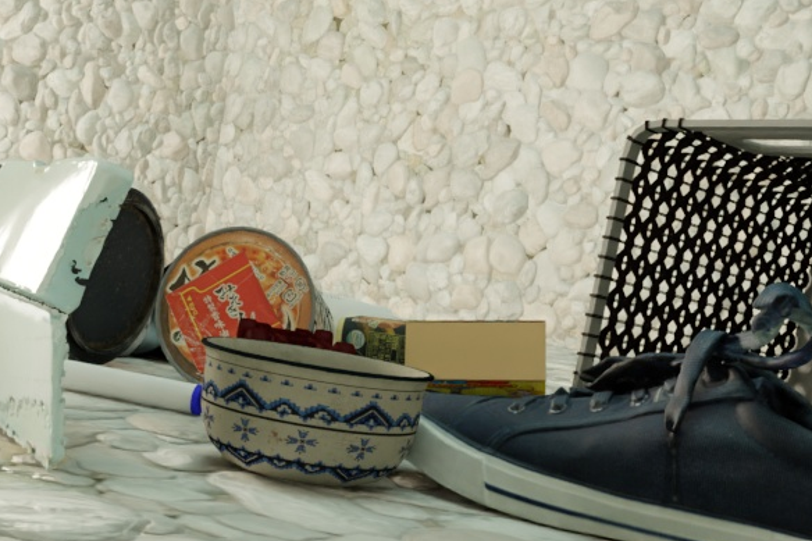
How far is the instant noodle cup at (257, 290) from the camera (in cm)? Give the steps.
Edge pixels: (158, 330), (308, 271)
Real size ≈ 12.4 cm
Size in the image = √((308 − 158)² + (330 − 271)²) = 161 px
Focal length ≈ 1280 px
Distance from the camera = focal length × real size / size in the image = 1280 × 12.4 / 161 = 98.6 cm
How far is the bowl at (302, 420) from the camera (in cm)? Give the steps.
Edge pixels: (201, 395), (417, 429)
Real size ≈ 10.8 cm
Size in the image = √((417 − 201)² + (429 − 395)²) = 219 px
Distance from the camera = focal length × real size / size in the image = 1280 × 10.8 / 219 = 63.1 cm
